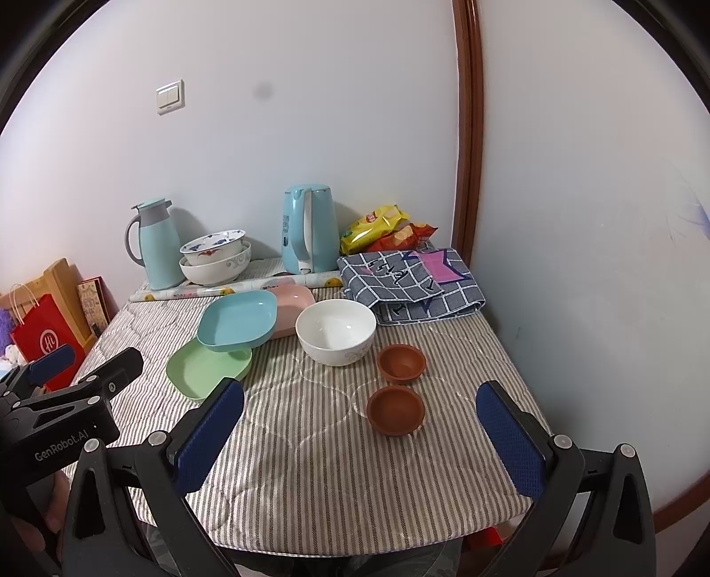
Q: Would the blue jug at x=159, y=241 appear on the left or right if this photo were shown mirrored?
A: right
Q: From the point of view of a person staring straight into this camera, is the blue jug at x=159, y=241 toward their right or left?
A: right
